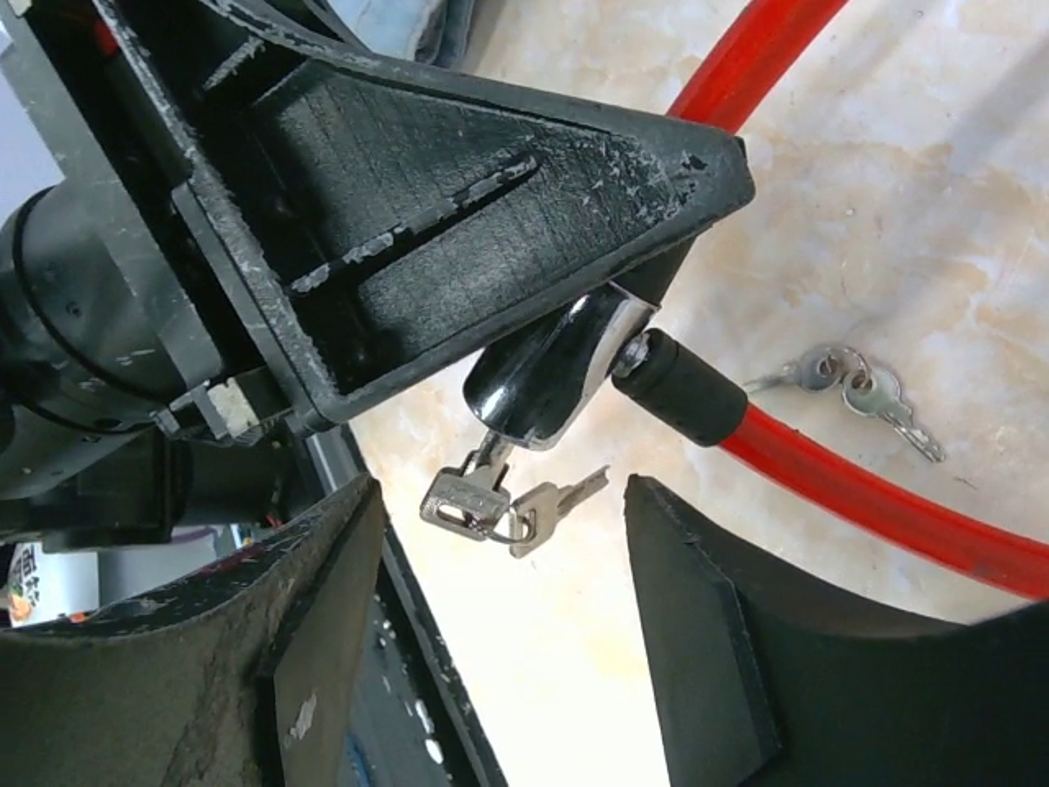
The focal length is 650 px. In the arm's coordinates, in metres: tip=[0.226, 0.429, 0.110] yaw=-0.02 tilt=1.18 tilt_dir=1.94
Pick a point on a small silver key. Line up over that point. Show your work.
Small silver key: at (825, 364)
Spot straight below the gripper: (508, 486)
Gap right in the image ≈ 0.045 m
Gap up in the image ≈ 0.037 m
Image right, in the arm's axes = (cos(yaw), sin(yaw)) = (cos(-0.02), sin(-0.02)) = (1.000, -0.020)
Image up, in the arm's axes = (-sin(yaw), cos(yaw)) = (0.020, 1.000)
Move = gap right × image right + gap up × image up = 0.045 × (1.000, -0.020) + 0.037 × (0.020, 1.000) = (0.046, 0.036) m
Target = tip + move = (0.226, 0.429) + (0.046, 0.036) = (0.272, 0.465) m
Distance to move = √(0.046² + 0.036²) = 0.058 m
Lined up before the move (within 0.02 m)? 0.058 ≥ 0.02, so no
